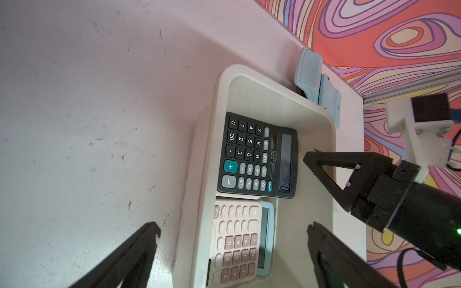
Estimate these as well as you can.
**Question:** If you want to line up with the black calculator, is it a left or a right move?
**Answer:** Right.

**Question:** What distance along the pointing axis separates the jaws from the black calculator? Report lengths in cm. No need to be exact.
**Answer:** 16 centimeters.

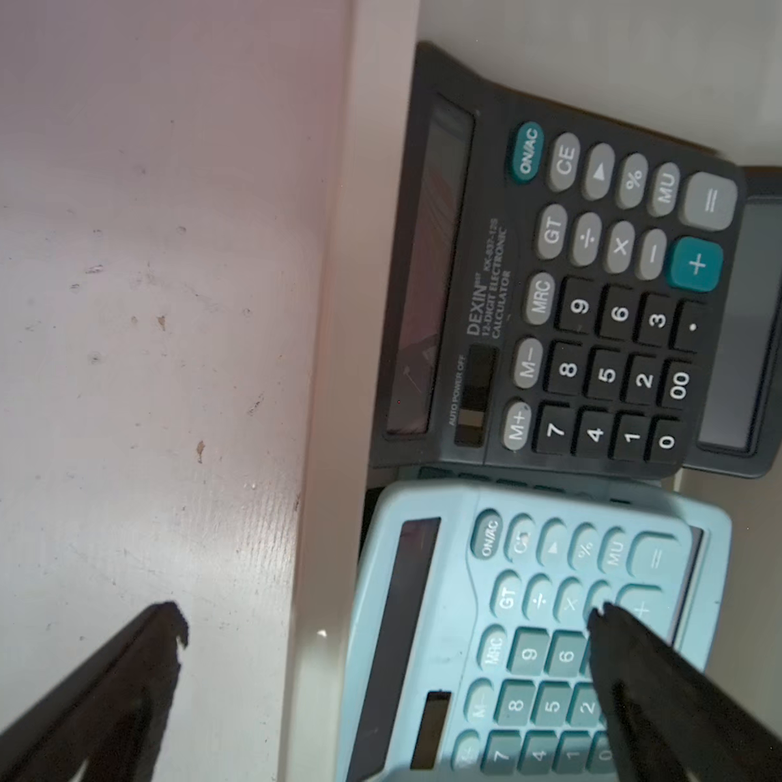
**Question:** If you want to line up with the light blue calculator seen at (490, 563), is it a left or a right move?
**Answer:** Right.

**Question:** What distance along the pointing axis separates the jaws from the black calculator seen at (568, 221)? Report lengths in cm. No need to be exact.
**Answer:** 10 centimeters.

